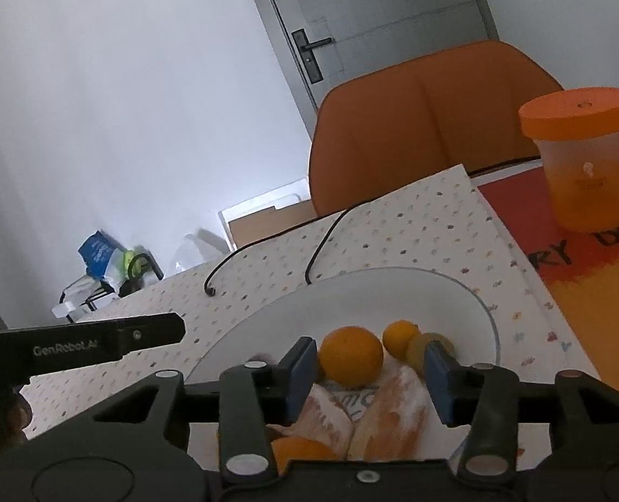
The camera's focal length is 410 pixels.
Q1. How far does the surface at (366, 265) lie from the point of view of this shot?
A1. 388 mm

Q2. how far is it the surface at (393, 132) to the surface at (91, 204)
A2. 1801 mm

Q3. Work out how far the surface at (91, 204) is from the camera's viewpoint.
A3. 1924 mm

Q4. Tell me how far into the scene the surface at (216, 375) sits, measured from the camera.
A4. 277 mm

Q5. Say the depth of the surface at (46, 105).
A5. 1708 mm

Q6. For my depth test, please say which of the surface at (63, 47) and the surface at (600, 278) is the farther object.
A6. the surface at (63, 47)

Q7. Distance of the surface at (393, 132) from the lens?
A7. 670 mm

